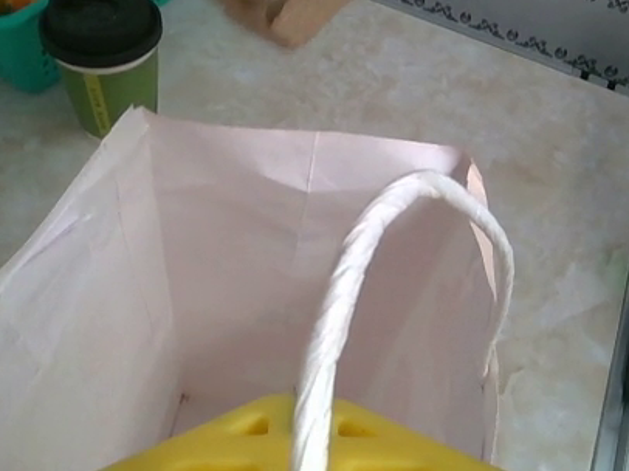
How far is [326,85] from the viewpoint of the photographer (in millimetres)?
585

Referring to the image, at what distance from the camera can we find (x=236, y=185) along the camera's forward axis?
0.21m

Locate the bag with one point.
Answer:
[279,248]

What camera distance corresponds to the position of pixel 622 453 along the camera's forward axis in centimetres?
41.3

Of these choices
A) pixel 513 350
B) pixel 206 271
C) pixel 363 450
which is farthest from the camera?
pixel 513 350

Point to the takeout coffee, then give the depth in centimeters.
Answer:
(106, 85), 44.0 centimeters

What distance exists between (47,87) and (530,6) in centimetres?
52.6

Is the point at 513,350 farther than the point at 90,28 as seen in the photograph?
Yes

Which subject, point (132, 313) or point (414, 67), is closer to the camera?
point (132, 313)

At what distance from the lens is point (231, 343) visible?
12.00 inches

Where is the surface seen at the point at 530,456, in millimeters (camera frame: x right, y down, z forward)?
(141, 144, 406)

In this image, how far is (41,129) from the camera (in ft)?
1.70

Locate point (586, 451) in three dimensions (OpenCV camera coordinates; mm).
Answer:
(180, 143, 411)

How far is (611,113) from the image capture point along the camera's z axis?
0.61 metres

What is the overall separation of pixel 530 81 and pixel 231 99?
306mm

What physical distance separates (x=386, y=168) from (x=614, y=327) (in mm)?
352

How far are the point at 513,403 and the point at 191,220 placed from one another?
11.50 inches

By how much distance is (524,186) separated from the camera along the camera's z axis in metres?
0.54

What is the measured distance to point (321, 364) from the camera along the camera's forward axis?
0.06 meters

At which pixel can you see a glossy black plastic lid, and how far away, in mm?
(101, 16), 424 mm
